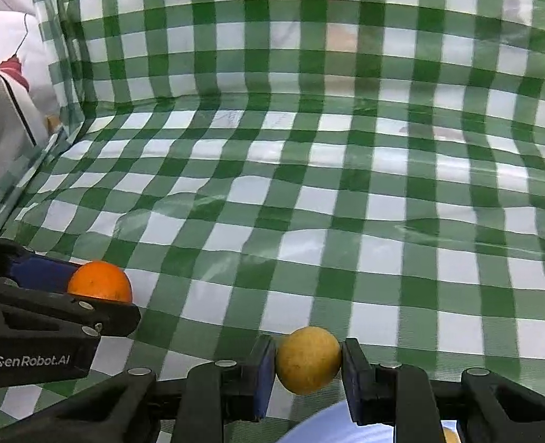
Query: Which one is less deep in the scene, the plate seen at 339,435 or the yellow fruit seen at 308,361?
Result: The yellow fruit
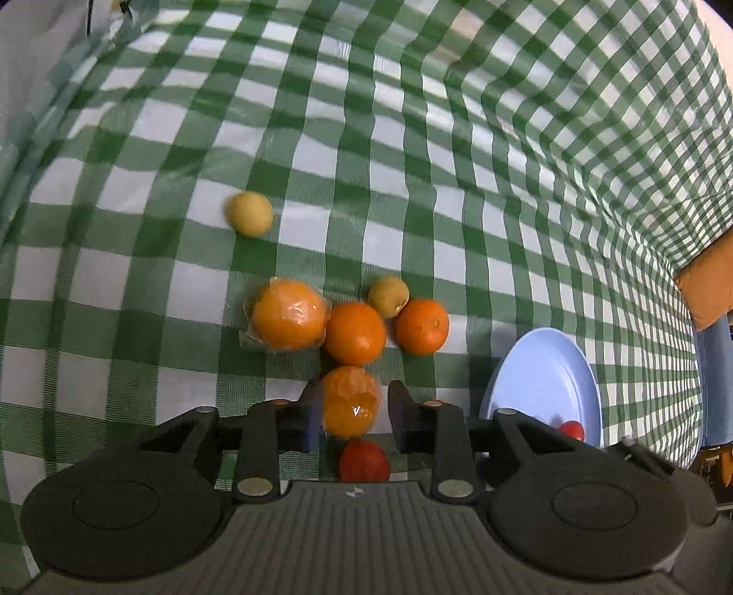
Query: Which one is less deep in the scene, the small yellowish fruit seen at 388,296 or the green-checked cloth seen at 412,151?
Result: The small yellowish fruit
